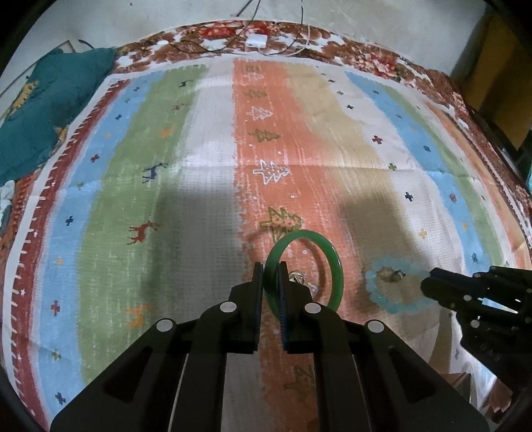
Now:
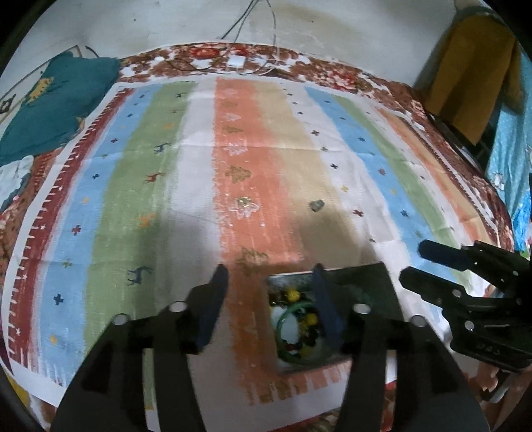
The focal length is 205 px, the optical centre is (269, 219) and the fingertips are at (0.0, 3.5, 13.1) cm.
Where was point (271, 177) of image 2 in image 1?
[333, 227]
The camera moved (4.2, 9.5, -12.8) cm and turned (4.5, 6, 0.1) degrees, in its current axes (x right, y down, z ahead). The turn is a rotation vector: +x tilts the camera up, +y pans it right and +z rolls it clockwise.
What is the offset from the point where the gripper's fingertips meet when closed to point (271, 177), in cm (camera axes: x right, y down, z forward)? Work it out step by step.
In image 1: (333, 227)
Lens distortion: small
Without the rotation = (333, 227) rotated by (-4.5, -6, -0.1) degrees = (310, 243)
Parallax in y = 243 - 177 = 66 px
Pixels from centre = 243 - 219 = 24 px
Depth = (focal length · move down - pixels from centre · move ahead) / parallax = (205 · 9.5 - 24 · (-12.8)) / 66 = (1947.5 - (-307.2)) / 66 = 2254.7 / 66 = 34.2 cm
Right of the camera = (x - centre x) · depth / focal length = (271 - 269) · 34.2 / 205 = 0.3 cm
Down from the camera = (y - centre y) · depth / focal length = (177 - 219) · 34.2 / 205 = -7.0 cm
Offset = (right, down, depth) - fingertips = (0.3, -7.0, 34.2) - (0.0, 3.5, 13.1) = (0.3, -10.5, 21.1) cm
Would the fingertips close on that exact spot? no
